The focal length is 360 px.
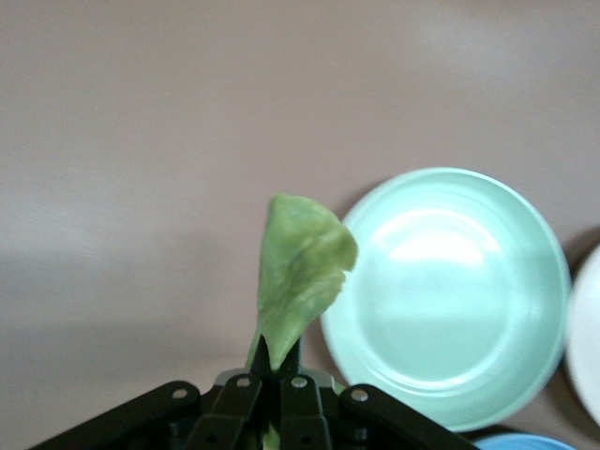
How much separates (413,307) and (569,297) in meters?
0.125

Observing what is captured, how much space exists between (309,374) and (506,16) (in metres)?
0.358

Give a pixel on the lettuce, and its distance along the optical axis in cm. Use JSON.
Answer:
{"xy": [300, 272], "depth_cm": 14.3}

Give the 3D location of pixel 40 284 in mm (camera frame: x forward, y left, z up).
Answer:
(261, 190, -40)

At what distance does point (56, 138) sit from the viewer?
26.9 cm

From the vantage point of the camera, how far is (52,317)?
0.260m

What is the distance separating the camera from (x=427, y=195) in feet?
0.936

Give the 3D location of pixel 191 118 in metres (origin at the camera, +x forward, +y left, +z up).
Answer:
(0.282, 0.087, 0.086)

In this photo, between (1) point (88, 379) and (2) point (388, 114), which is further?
(2) point (388, 114)

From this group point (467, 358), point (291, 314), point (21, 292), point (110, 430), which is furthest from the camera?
point (467, 358)

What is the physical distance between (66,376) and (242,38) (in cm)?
28.8

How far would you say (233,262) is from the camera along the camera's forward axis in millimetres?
278

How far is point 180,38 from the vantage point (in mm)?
286

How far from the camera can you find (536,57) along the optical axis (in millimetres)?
324

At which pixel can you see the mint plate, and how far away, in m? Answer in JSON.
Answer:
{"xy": [450, 300], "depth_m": 0.290}

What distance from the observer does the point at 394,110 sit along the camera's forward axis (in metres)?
0.303

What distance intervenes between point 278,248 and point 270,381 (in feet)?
0.160

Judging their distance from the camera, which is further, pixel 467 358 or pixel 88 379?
pixel 467 358

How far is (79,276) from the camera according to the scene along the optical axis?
264 millimetres
